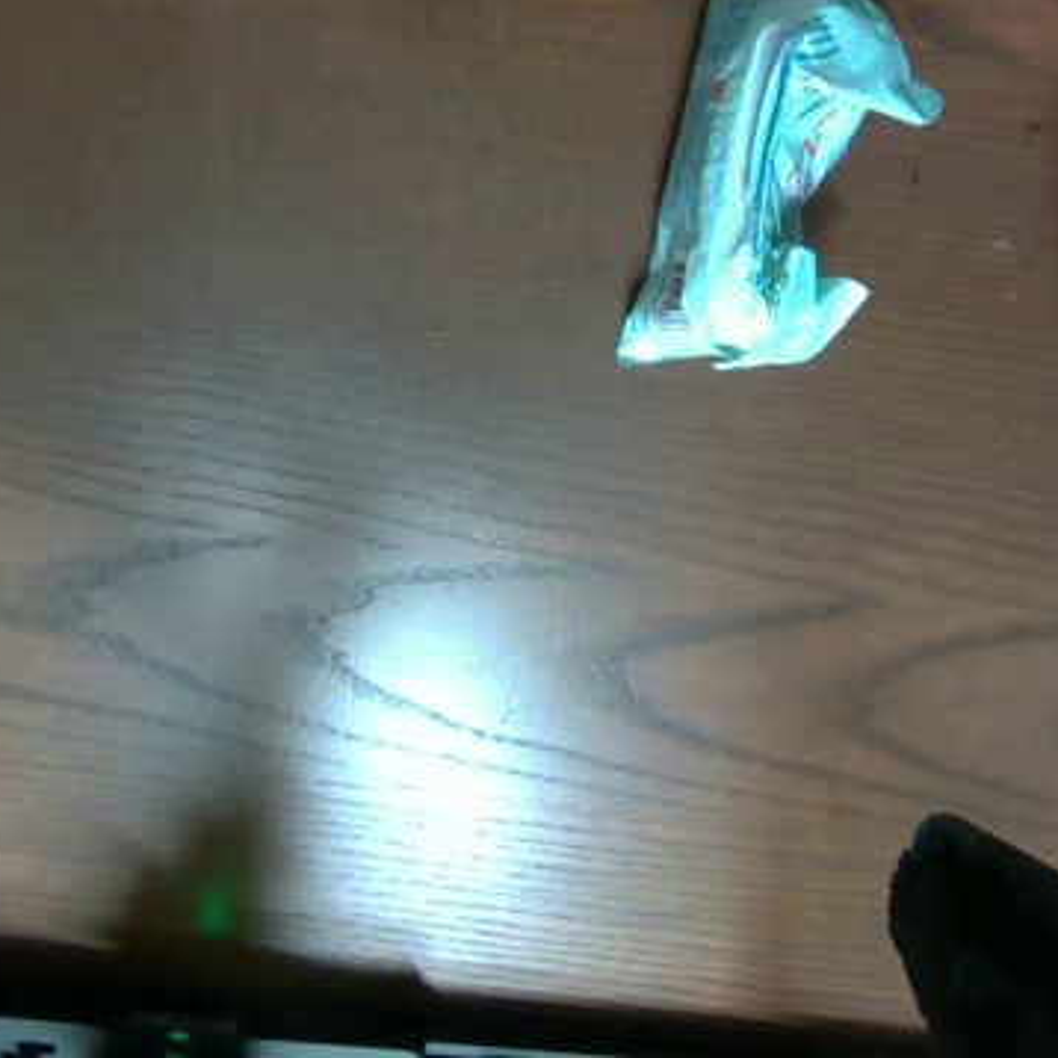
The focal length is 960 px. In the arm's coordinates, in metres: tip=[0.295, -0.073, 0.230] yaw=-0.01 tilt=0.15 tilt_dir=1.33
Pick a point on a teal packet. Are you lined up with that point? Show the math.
Teal packet: at (802, 66)
Going straight down, the gripper lands at: (408, 410)
Offset right in the image ≈ 0.101 m
Offset up in the image ≈ 0.101 m
Image right, in the arm's axes = (cos(yaw), sin(yaw)) = (cos(-0.01), sin(-0.01)) = (1.000, -0.010)
Image up, in the arm's axes = (-sin(yaw), cos(yaw)) = (0.010, 1.000)
Move = offset right × image right + offset up × image up = 0.101 × (1.000, -0.010) + 0.101 × (0.010, 1.000) = (0.102, 0.100) m
New position = tip + move = (0.295, -0.073) + (0.102, 0.100) = (0.397, 0.027) m
Distance to move = √(0.102² + 0.100²) = 0.143 m
Lined up (within 0.02 m)? 0.143 ≥ 0.02, so no
